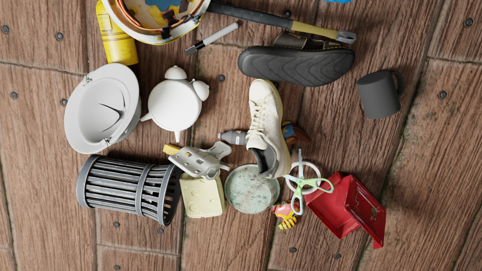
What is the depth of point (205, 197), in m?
0.89
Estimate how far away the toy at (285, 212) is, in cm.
95.5
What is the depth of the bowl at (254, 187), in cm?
94.1
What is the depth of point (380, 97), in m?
0.76
